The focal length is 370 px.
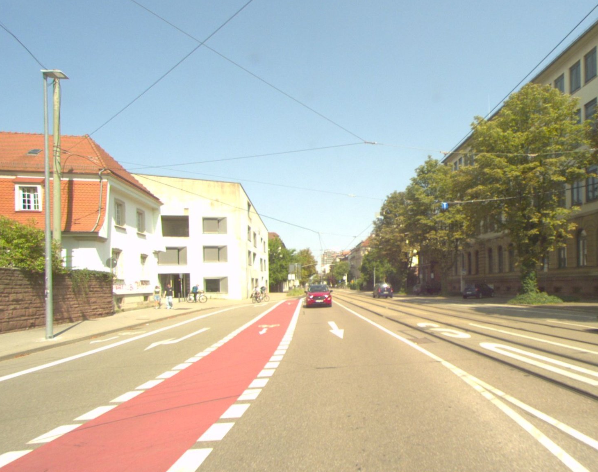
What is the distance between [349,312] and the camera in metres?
21.2

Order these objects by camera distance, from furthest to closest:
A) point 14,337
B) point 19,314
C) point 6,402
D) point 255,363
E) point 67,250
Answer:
point 67,250 → point 19,314 → point 14,337 → point 255,363 → point 6,402

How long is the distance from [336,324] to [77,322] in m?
12.4

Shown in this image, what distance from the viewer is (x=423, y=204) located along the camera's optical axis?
125 ft

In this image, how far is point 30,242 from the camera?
16.9 meters

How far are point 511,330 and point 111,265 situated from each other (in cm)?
2123

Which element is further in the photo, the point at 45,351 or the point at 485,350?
the point at 45,351

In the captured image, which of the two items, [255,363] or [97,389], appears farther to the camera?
[255,363]

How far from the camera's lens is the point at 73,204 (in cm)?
2401

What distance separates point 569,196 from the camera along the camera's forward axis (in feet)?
86.2

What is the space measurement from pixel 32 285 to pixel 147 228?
1388cm

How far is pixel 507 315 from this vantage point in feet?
51.8

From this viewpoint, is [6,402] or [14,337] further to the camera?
[14,337]

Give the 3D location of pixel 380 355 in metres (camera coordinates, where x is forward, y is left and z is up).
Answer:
(8.20, -1.91, -2.77)

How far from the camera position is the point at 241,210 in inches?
1845

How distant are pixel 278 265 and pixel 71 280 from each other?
58752 mm

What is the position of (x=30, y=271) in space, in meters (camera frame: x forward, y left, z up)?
(16.53, 9.68, -1.51)

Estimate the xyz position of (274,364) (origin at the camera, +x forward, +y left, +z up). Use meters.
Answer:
(8.21, 0.47, -2.84)

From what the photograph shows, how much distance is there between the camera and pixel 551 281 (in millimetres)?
27527

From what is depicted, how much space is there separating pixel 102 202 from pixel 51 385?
693 inches

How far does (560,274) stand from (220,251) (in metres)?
36.0

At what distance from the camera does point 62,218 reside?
23563mm

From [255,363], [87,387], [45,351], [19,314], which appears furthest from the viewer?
[19,314]
